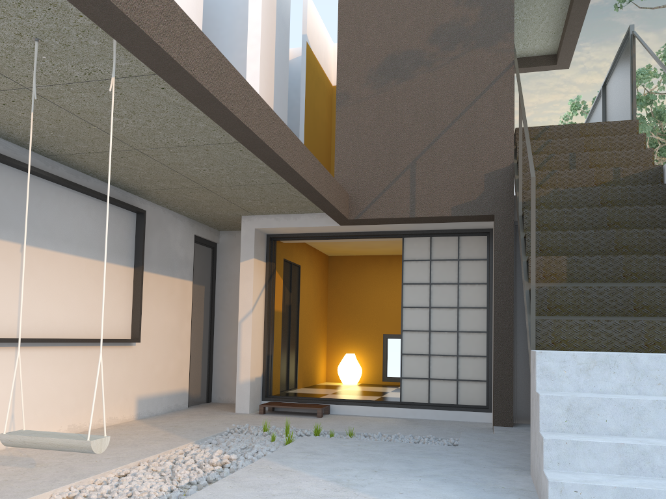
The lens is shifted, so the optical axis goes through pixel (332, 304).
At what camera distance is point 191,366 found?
6.79 metres

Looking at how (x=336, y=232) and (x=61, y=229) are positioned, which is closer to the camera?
(x=61, y=229)

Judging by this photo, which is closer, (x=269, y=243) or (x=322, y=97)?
(x=269, y=243)

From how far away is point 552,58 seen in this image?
8.75 m

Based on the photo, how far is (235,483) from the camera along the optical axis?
3.02m

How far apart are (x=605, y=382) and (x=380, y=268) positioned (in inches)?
249

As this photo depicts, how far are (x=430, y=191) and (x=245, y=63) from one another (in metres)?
3.44

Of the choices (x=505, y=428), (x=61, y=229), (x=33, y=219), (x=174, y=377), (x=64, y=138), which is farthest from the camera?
(x=174, y=377)

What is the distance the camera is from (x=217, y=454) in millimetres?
4057

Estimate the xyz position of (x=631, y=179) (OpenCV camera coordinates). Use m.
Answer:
(2.45, -1.02, 4.71)

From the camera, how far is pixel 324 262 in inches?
361

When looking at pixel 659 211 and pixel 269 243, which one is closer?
pixel 659 211

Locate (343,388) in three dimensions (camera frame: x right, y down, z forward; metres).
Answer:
(0.15, 1.20, 8.11)

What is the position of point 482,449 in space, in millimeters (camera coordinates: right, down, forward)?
(1077, 1052, 4145)

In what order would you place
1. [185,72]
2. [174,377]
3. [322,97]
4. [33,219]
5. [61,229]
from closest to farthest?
[185,72], [33,219], [61,229], [174,377], [322,97]

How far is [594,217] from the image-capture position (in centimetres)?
431

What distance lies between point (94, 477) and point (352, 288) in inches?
248

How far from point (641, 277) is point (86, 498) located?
3.60m

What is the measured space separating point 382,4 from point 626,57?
259 cm

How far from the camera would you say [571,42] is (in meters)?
8.07

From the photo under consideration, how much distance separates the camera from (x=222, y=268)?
7.33 m

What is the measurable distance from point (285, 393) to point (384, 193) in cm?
293

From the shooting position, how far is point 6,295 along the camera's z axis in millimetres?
4055
